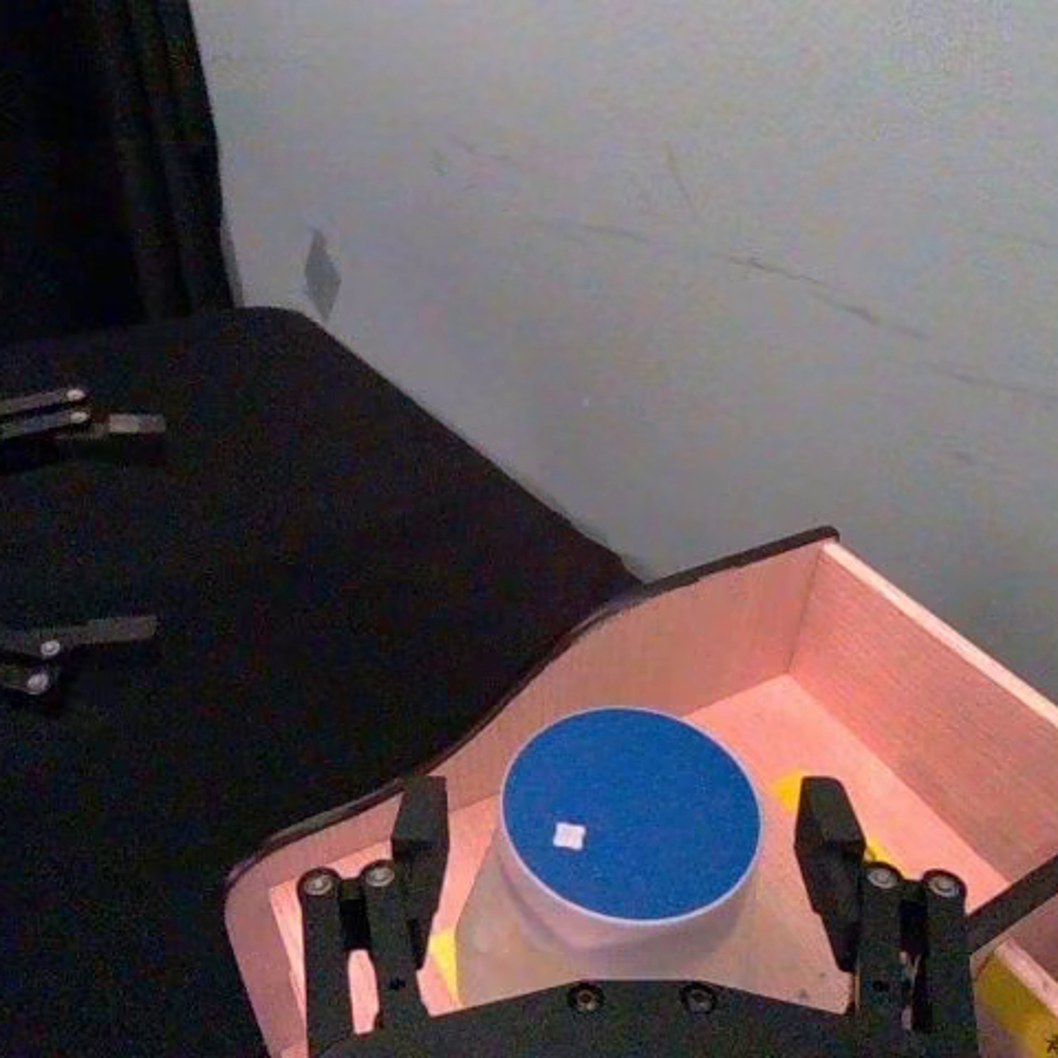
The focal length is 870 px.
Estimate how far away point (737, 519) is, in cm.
39.7
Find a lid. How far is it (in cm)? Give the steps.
Position in the image: (629, 810)
Endpoints: (503, 814), (759, 814)
Apparent size = 759 − 503 = 256 px
True size ≈ 4.2 cm
Depth = focal length × true size / apparent size = 870 × 4.2 / 256 = 14.3 cm
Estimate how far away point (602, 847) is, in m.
0.14
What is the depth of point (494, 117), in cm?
44.6
